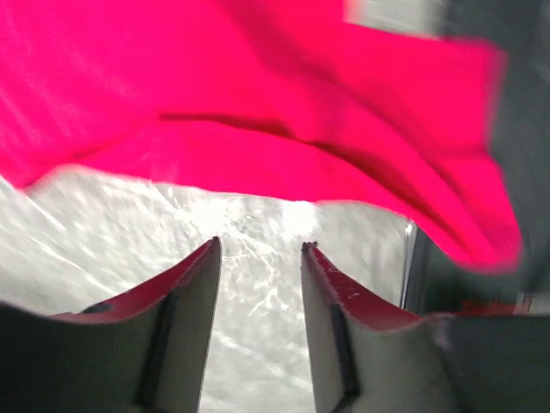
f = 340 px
1. Distance between end-effector fingertips and the red cloth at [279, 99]?
15.0 cm.
